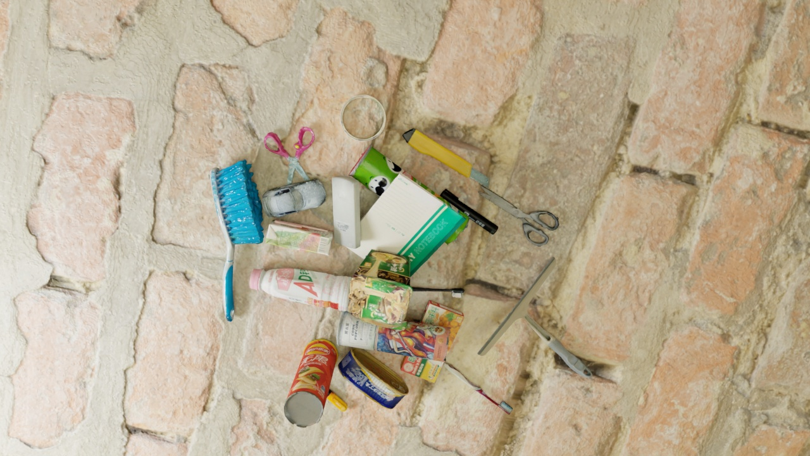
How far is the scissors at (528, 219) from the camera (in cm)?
113.5
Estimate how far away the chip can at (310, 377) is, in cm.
108.6
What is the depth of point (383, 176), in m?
1.055
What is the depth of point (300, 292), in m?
1.092
